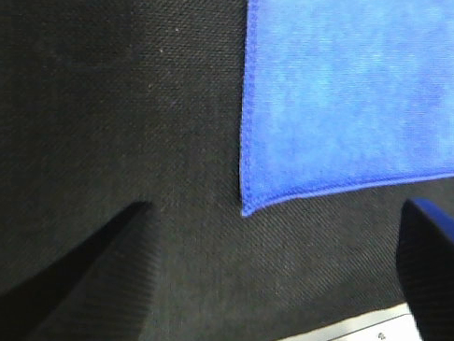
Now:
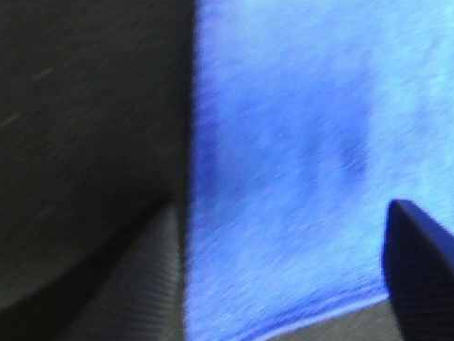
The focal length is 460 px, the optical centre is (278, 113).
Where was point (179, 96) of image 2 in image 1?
[235, 49]
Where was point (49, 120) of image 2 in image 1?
[177, 55]
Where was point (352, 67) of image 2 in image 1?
[322, 43]
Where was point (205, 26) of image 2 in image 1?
[248, 14]
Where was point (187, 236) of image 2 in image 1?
[236, 129]
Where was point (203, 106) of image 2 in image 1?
[246, 56]
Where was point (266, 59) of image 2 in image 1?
[277, 34]
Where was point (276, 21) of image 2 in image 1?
[282, 14]
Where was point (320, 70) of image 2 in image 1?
[305, 42]
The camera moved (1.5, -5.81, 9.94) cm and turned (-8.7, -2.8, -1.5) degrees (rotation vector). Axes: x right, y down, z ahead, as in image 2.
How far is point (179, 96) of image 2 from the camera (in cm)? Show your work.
Same point in image 1: (235, 49)
Lens distortion: small
With the camera's turn undone = (235, 49) rotated by (8.7, 2.8, 1.5) degrees = (259, -25)
Parallax in y = -25 - 96 = -121 px
Pixels from centre = -25 - 113 = -138 px
Depth = (focal length · move down - pixels from centre · move ahead) / parallax = (460 · (-5.81) - (-138) · 9.94) / (-121) = (-2672.6 - (-1371.72)) / (-121) = -1300.88 / (-121) = 10.8 cm
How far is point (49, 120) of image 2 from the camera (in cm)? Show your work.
Same point in image 1: (177, 55)
Lens distortion: small
With the camera's turn undone = (177, 55) rotated by (8.7, 2.8, 1.5) degrees = (200, -19)
Parallax in x = 200 - 49 = 151 px
Pixels from centre = 200 - 278 = -78 px
Depth = (focal length · move right - pixels from centre · move ahead) / parallax = (460 · 1.5 - (-78) · 9.94) / 151 = (690 - (-775.32)) / 151 = 1465.32 / 151 = 9.7 cm
